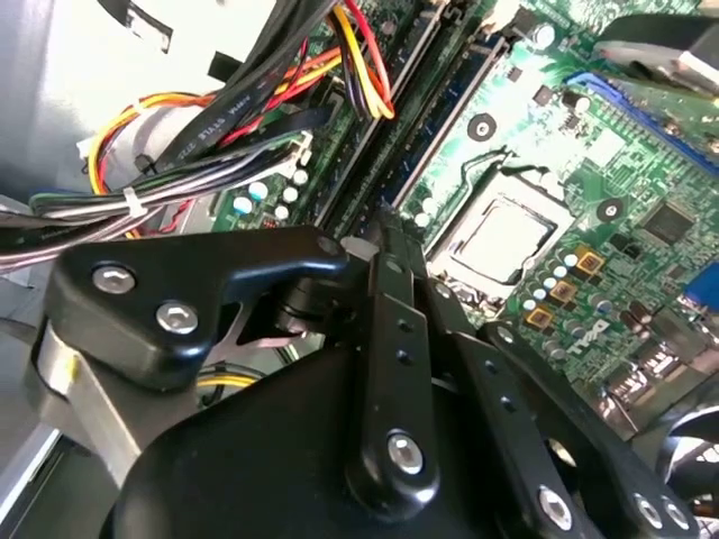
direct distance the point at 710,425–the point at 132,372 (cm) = 22.6
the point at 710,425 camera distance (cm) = 18.7
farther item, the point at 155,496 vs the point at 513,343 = point at 513,343
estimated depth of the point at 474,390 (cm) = 8.5
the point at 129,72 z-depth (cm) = 18.4
